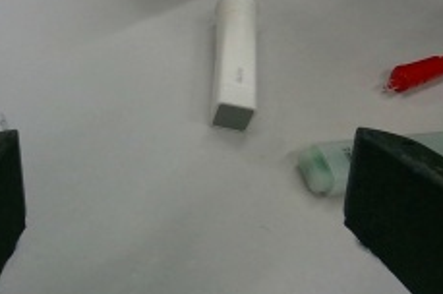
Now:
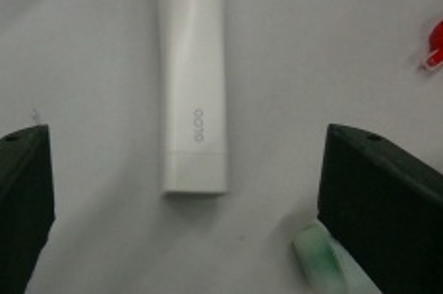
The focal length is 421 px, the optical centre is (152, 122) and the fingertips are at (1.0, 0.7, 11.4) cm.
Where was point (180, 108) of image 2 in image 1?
[228, 65]
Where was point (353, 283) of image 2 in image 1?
[337, 177]
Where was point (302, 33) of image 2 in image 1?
[304, 63]
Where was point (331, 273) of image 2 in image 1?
[322, 170]
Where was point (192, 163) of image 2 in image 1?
[235, 91]
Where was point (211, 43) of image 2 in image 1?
[249, 41]
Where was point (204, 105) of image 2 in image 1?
[244, 67]
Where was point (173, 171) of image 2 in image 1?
[222, 93]
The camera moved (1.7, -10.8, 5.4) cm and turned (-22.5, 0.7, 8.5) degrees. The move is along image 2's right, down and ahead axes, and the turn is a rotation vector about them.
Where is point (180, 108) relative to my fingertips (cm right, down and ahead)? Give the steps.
Same point in image 1: (228, 65)
Lens distortion: small
With the camera's turn undone = (228, 65) rotated by (22.5, -0.7, -8.5) degrees = (210, -135)
Shift in y = -135 - 108 = -243 px
Pixels from centre = -135 - 122 = -257 px
Depth = (focal length * move down - pixels from centre * move ahead) / shift = (421 * (-10.8) - (-257) * 5.4) / (-243) = (-4546.8 - (-1387.8)) / (-243) = -3159 / (-243) = 13.0 cm
Right of the camera = (x - centre x) * depth / focal length = (180 - 152) * 13.0 / 421 = 0.9 cm
Down from the camera = (y - centre y) * depth / focal length = (108 - 122) * 13.0 / 421 = -0.4 cm
Offset = (right, down, depth) - fingertips = (0.9, -0.4, 13.0) - (1.0, 0.7, 11.4) = (-0.1, -1.1, 1.6) cm
Between the fingers? no
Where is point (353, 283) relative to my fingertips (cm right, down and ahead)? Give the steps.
Same point in image 1: (337, 177)
Lens distortion: small
With the camera's turn undone = (337, 177) rotated by (22.5, -0.7, -8.5) degrees = (332, -20)
Shift in y = -20 - 283 = -303 px
Pixels from centre = -20 - 122 = -142 px
Depth = (focal length * move down - pixels from centre * move ahead) / shift = (421 * (-10.8) - (-142) * 5.4) / (-303) = (-4546.8 - (-766.8)) / (-303) = -3780 / (-303) = 12.5 cm
Right of the camera = (x - centre x) * depth / focal length = (353 - 152) * 12.5 / 421 = 6.0 cm
Down from the camera = (y - centre y) * depth / focal length = (283 - 122) * 12.5 / 421 = 4.8 cm
Offset = (right, down, depth) - fingertips = (6.0, 4.8, 12.5) - (1.0, 0.7, 11.4) = (5.0, 4.1, 1.1) cm
Between the fingers? no
